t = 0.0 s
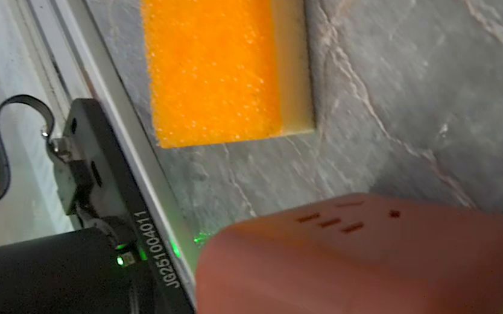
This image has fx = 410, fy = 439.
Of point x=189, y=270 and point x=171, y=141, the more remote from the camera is point x=189, y=270.
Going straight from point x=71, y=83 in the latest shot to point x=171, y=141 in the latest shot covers 154 mm.
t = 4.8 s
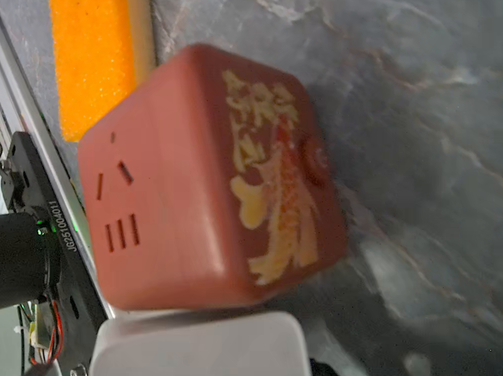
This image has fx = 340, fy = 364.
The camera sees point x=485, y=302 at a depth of 93 mm.
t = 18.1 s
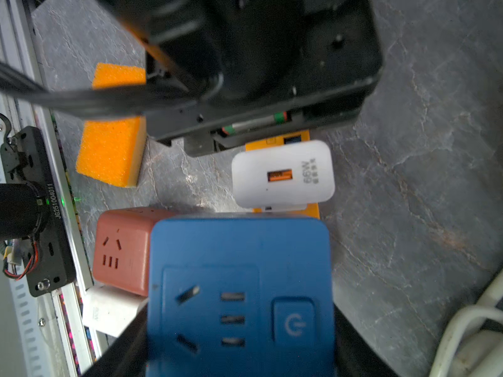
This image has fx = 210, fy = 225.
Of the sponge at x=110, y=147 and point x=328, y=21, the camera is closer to point x=328, y=21.
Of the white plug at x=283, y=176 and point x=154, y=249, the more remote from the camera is the white plug at x=283, y=176.
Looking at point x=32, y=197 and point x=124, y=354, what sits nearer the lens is point x=124, y=354.
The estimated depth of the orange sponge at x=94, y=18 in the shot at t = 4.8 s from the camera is 150 mm.
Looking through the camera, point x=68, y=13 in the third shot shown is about 248 mm away.
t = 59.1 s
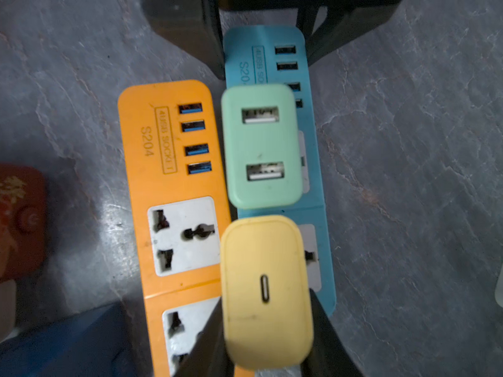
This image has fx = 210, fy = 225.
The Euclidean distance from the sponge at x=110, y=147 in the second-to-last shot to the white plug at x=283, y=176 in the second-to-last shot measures 192 mm.
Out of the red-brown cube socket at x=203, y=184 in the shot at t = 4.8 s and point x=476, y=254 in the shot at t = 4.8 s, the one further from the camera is point x=476, y=254 in the shot at t = 4.8 s.
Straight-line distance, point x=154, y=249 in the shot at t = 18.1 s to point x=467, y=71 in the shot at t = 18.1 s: 224 mm.
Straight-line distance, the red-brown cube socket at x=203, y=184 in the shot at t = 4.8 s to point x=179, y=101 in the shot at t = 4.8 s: 18 mm.
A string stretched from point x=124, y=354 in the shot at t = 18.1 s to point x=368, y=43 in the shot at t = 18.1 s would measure 124 mm.
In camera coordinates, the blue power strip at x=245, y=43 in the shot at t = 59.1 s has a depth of 113 mm.
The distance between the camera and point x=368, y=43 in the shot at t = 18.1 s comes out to 71 mm.
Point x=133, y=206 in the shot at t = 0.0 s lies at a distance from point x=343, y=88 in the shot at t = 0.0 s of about 143 mm.
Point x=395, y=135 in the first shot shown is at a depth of 106 mm.
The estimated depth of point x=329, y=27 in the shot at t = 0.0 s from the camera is 122 mm.
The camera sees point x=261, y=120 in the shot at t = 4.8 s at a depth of 84 mm.
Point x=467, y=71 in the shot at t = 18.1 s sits 157 mm from the camera.
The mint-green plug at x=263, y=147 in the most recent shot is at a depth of 78 mm.
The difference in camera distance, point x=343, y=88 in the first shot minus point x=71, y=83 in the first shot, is -175 mm.
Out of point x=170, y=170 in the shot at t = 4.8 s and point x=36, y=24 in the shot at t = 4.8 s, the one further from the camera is point x=36, y=24 in the shot at t = 4.8 s.
